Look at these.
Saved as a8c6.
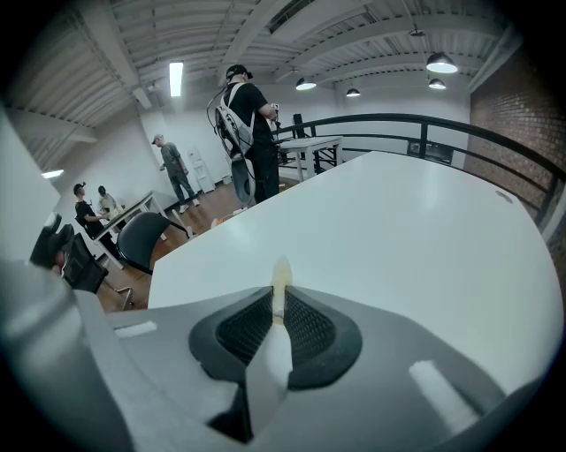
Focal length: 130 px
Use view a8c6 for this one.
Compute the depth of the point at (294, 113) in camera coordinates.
about 357.0 cm
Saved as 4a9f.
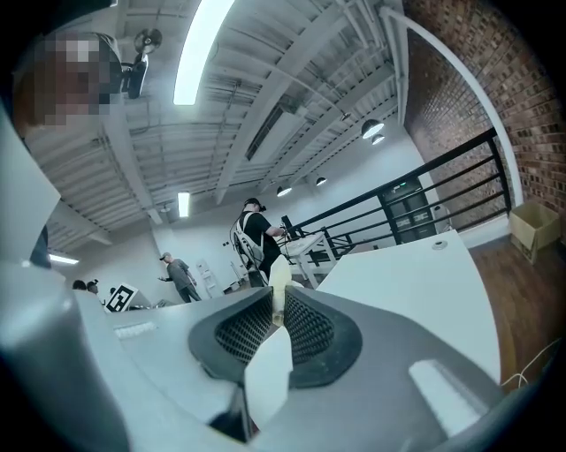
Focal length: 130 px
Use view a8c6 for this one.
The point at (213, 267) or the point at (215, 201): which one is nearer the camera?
the point at (213, 267)
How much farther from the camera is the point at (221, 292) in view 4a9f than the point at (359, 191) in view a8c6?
314.4 cm
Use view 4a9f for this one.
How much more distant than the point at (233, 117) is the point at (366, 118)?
about 122.3 cm
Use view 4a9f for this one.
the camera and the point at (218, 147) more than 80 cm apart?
yes
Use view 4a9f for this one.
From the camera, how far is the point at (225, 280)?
about 355.9 cm
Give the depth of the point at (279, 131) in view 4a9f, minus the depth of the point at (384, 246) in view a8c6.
192.2 cm
